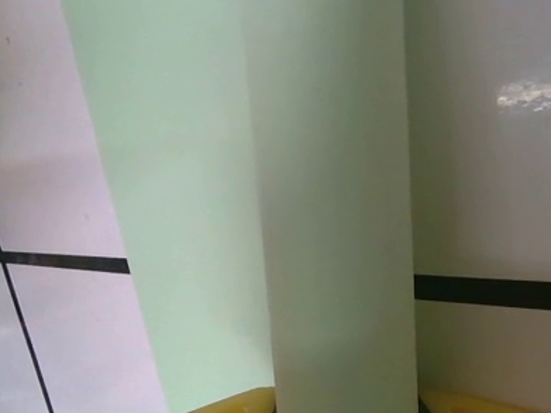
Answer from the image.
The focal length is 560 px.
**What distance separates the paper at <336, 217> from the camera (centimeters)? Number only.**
6

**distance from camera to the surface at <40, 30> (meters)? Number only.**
0.13

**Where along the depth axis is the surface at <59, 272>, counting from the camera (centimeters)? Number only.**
16

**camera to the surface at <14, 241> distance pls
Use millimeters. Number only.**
175

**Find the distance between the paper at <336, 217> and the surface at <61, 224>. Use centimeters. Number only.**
11

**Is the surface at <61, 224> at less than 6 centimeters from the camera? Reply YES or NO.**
NO.

